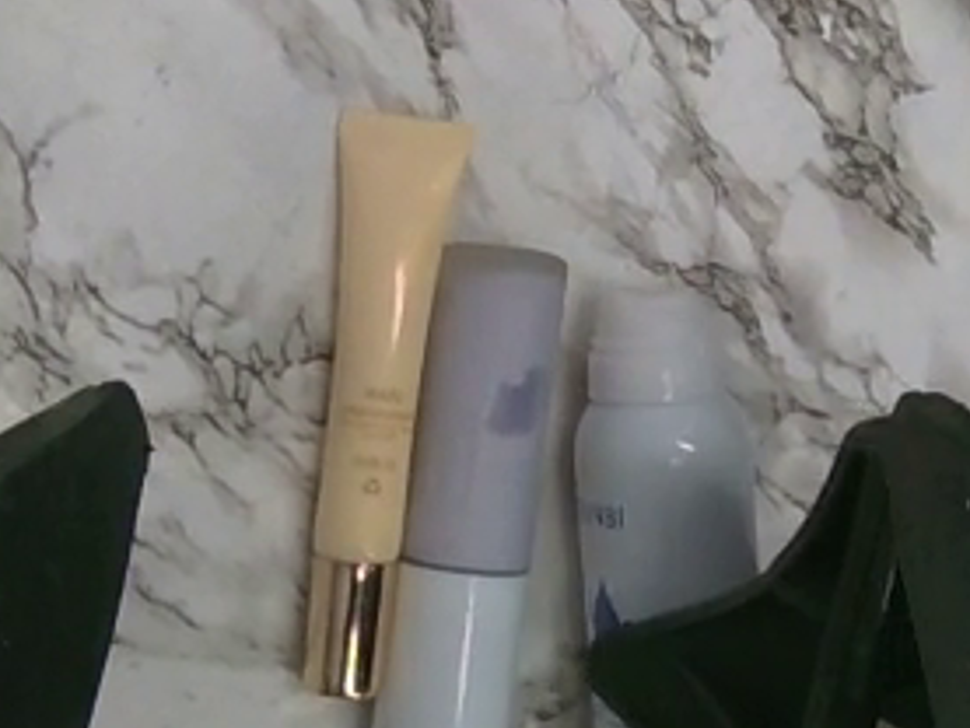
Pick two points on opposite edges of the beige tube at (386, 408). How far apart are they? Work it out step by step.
Real size ≈ 12.6 cm
Endpoints: (367, 699), (406, 119)
Apparent size = √((406 − 367)² + (699 − 119)²) = 581 px
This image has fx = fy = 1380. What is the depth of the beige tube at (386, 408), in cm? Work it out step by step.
Depth = focal length × real size / apparent size = 1380 × 12.6 / 581 = 29.9 cm
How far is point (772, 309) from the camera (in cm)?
40.4
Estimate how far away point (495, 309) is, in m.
0.301
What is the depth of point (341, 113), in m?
0.305
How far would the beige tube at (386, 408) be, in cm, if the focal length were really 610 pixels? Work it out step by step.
Depth = focal length × real size / apparent size = 610 × 12.6 / 581 = 13.2 cm
